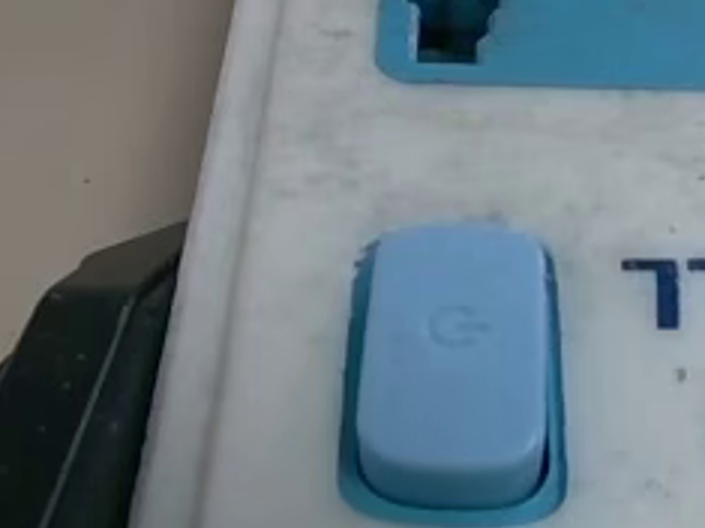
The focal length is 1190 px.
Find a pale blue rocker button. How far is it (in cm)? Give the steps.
Position in the image: (454, 376)
Edges: (361, 367), (553, 367)
Apparent span = 553 - 361 = 192 px
True span ≈ 1.1 cm
Distance = focal length * true span / apparent span = 1190 * 1.1 / 192 = 6.8 cm
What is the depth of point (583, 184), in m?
0.081
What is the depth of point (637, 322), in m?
0.074
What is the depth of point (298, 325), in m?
0.072
